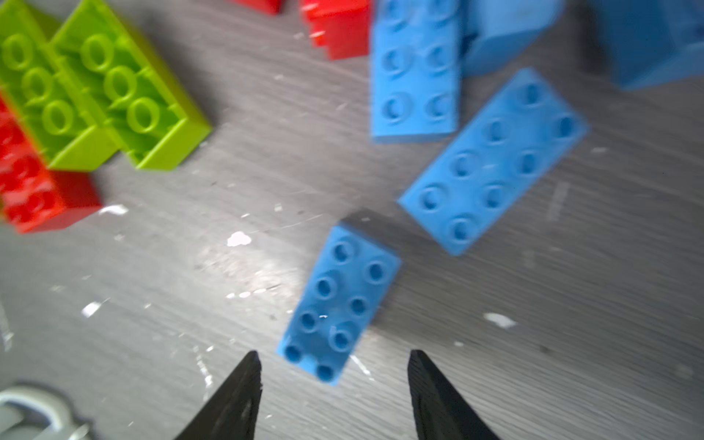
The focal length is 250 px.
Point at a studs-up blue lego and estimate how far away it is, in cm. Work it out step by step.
Position in the image: (526, 127)
Opposite edges: (462, 132), (523, 193)
Size in pixels = √((523 - 462)² + (193 - 132)²) = 86 px
Real size ≈ 3.1 cm
Distance from the camera = focal length × real size / size in pixels = 250 × 3.1 / 86 = 9.0 cm
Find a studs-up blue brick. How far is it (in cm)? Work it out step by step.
Position in the image: (355, 269)
Opposite edges: (301, 368), (370, 239)
Size in pixels = √((370 - 301)² + (368 - 239)²) = 146 px
Real size ≈ 6.1 cm
Distance from the camera = focal length × real size / size in pixels = 250 × 6.1 / 146 = 10.4 cm
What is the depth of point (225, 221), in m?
0.131
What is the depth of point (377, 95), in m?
0.095
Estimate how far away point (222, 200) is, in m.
0.130
